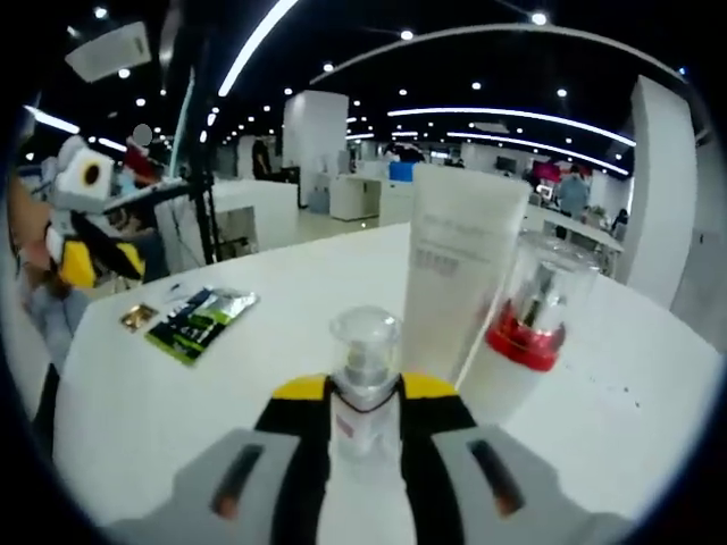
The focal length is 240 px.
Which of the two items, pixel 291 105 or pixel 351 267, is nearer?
pixel 351 267

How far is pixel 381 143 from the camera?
16.747 ft

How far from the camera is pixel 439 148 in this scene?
4880mm

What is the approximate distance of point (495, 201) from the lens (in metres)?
0.087

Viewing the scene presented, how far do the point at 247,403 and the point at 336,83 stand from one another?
4.877 m

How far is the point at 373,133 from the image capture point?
4.973m

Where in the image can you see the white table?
(170, 387)

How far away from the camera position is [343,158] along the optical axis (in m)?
3.465

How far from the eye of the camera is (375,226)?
3524 mm

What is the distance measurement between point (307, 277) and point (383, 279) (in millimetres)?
132

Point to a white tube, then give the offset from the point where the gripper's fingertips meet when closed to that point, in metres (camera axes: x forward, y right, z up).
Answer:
(454, 285), offset (-0.021, 0.031, 0.048)

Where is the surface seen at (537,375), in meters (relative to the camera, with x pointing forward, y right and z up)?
(0.073, 0.073, -0.044)

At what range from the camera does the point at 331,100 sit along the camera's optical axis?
370.3 cm

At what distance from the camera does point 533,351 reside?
0.247ft

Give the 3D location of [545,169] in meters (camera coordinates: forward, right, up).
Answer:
(3.270, 3.452, 1.921)

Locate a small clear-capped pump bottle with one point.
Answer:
[364,380]

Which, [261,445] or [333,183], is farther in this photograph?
[333,183]

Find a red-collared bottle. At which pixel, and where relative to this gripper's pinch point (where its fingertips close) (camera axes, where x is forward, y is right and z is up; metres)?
(533,329), offset (-0.050, 0.058, 0.031)

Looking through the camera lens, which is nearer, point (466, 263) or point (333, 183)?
point (466, 263)

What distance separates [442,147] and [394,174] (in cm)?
308.7

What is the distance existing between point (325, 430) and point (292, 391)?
25mm
